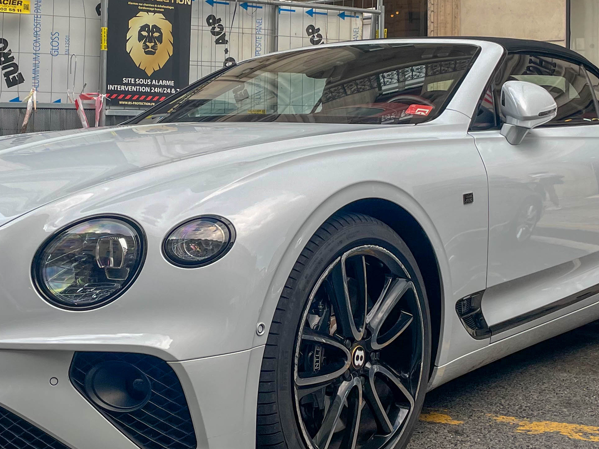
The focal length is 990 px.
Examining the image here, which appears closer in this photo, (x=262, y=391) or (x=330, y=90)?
(x=262, y=391)

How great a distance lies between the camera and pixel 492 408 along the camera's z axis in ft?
12.0

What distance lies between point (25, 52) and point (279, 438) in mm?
5814

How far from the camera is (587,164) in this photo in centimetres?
393

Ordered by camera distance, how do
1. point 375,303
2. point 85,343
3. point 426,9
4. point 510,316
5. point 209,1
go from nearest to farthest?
point 85,343, point 375,303, point 510,316, point 209,1, point 426,9

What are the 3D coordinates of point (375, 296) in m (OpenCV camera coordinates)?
(0.22, 0.21, 2.88)

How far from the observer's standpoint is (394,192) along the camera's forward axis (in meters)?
2.90

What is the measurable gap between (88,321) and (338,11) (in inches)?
344

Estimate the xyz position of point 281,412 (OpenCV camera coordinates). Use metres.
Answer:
(-0.05, 0.47, 2.50)

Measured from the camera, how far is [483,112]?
11.7ft

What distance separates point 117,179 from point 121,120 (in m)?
5.94

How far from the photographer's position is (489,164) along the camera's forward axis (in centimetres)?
335

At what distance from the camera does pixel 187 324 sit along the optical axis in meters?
2.34

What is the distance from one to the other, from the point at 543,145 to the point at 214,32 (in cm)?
587

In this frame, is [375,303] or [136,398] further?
[375,303]

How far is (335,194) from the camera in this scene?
8.85ft

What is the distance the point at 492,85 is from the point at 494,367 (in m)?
1.26

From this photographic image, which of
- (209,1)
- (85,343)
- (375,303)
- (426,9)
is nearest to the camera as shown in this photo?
(85,343)

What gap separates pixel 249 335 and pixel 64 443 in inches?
19.8

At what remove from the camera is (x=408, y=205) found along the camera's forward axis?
2.95 m

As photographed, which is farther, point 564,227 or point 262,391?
point 564,227

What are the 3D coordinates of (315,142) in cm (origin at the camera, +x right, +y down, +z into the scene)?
(5, -25, 297)

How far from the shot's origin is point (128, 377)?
2.38m
